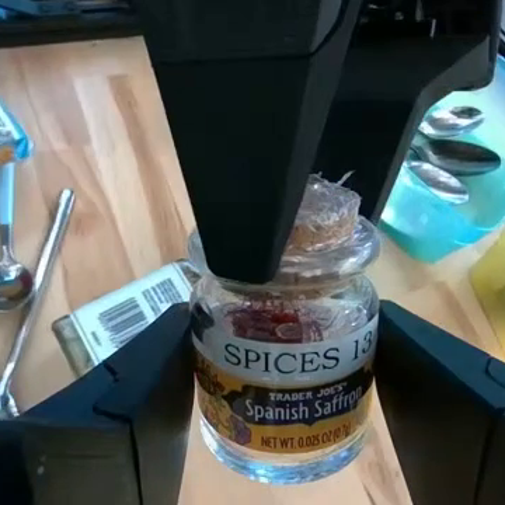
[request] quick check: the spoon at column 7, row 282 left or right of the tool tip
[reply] Easy: left.
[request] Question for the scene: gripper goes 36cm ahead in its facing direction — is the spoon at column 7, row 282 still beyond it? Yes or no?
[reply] No
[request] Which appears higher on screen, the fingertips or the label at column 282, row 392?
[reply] The fingertips are higher in the photo.
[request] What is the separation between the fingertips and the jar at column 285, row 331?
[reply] About 2.8cm.
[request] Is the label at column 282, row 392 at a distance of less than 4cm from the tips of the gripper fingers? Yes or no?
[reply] Yes
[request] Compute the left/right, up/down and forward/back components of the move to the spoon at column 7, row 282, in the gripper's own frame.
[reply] You'd move 15.5cm to the left, 5.8cm down and 15.2cm forward.
